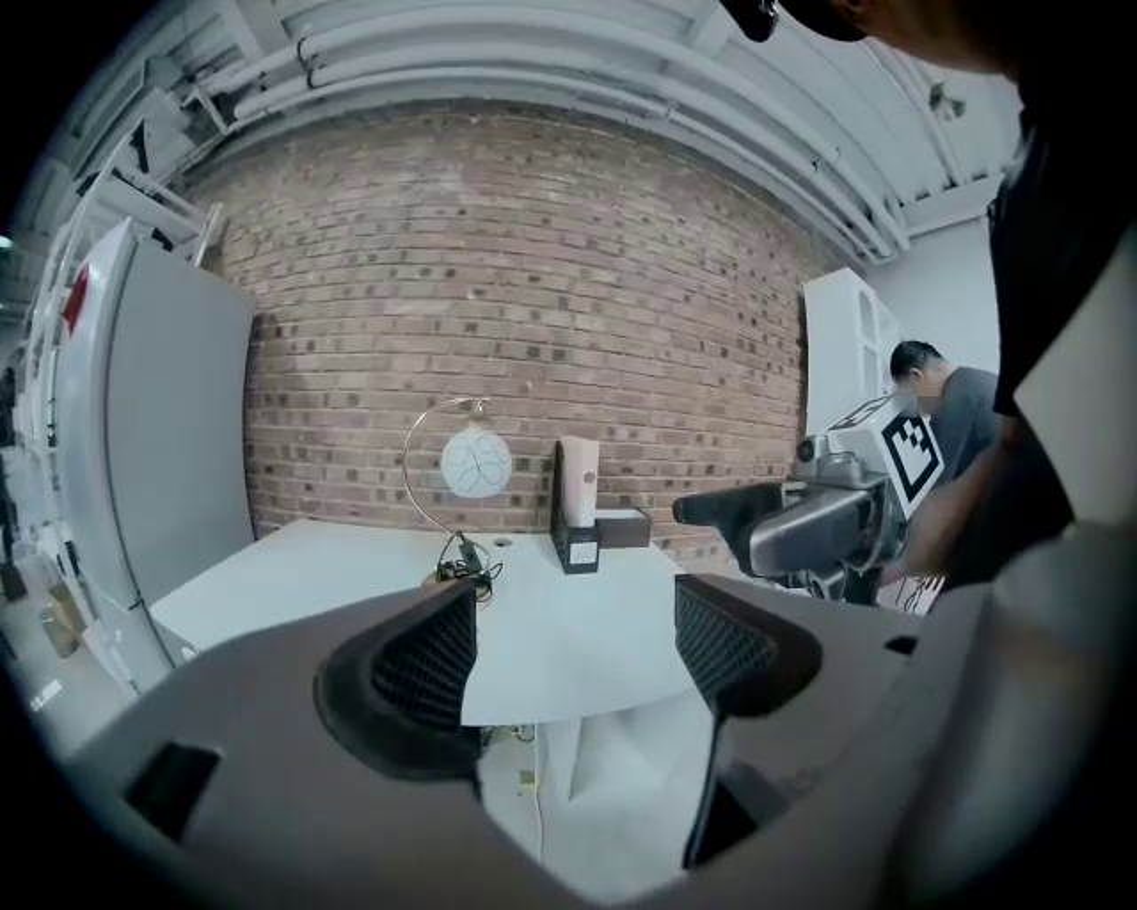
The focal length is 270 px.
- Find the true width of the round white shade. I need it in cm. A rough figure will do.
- Edge to edge, the round white shade spans 12 cm.
